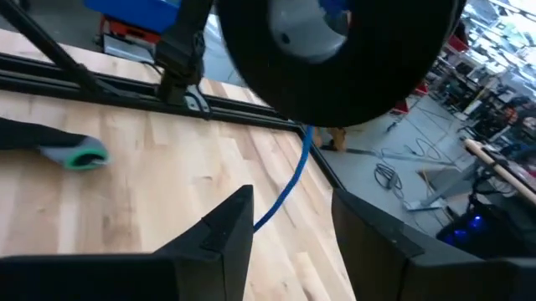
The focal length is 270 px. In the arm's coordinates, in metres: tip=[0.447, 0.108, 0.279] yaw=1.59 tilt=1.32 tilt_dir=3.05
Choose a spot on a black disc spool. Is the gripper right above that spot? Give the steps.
Black disc spool: pixel (335, 50)
Where the gripper would land: (295, 197)
Error right in the image ≈ -0.016 m (as if seen from straight overhead; perspective puts the point's pixel right of the landing spot)
Error up in the image ≈ 0.002 m
Image right, in the arm's axes = (cos(yaw), sin(yaw)) = (cos(1.59), sin(1.59)) = (-0.019, 1.000)
Image up, in the arm's axes = (-sin(yaw), cos(yaw)) = (-1.000, -0.019)
Move = error right × image right + error up × image up = -0.016 × (-0.019, 1.000) + 0.002 × (-1.000, -0.019) = (-0.002, -0.016) m
New position = tip + move = (0.447, 0.108) + (-0.002, -0.016) = (0.445, 0.092) m
Distance to move = √((-0.002)² + (-0.016)²) = 0.016 m
Lined up (within 0.02 m)? 0.016 < 0.02, so yes
